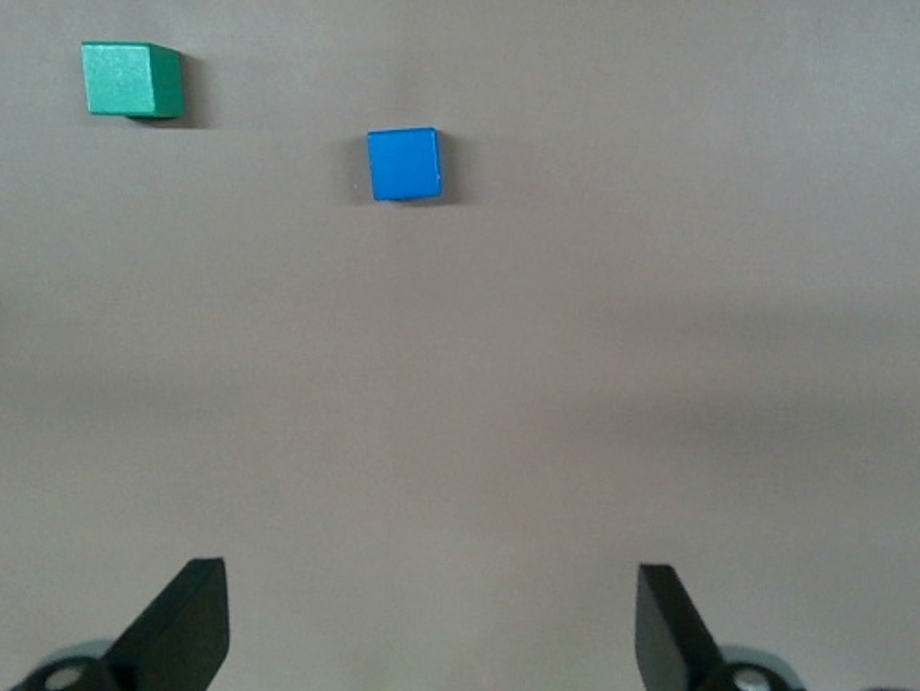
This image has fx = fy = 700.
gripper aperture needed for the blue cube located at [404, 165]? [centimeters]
5.3 centimeters
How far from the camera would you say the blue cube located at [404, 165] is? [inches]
20.1 inches
